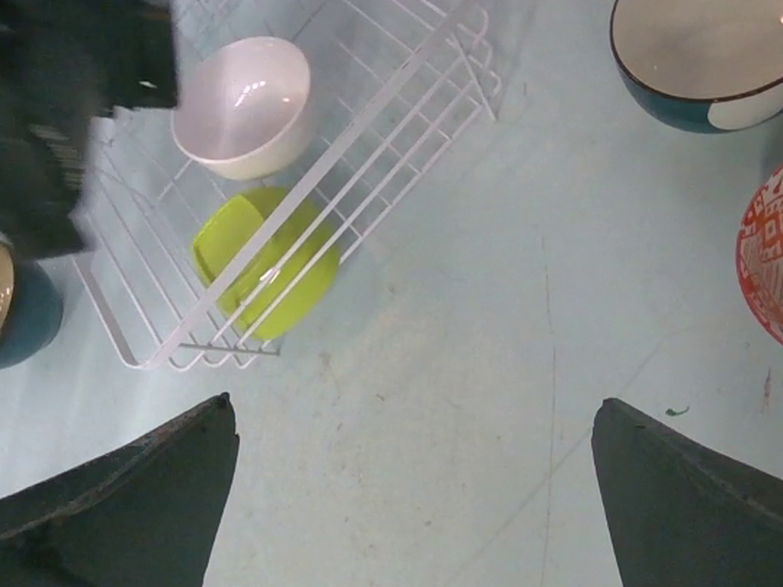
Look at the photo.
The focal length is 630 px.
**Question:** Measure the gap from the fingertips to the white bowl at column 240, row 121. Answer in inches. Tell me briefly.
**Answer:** About 15.9 inches straight-line.

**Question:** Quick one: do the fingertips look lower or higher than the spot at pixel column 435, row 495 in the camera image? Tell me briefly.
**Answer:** In the camera image, the fingertips appear higher than the spot at pixel column 435, row 495.

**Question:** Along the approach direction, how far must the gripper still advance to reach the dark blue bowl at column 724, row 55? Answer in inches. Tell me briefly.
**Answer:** Something like 10.7 inches.

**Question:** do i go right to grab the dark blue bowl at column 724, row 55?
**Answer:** yep

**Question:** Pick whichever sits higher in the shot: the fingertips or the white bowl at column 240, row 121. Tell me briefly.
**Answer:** The white bowl at column 240, row 121 is higher in the shot.

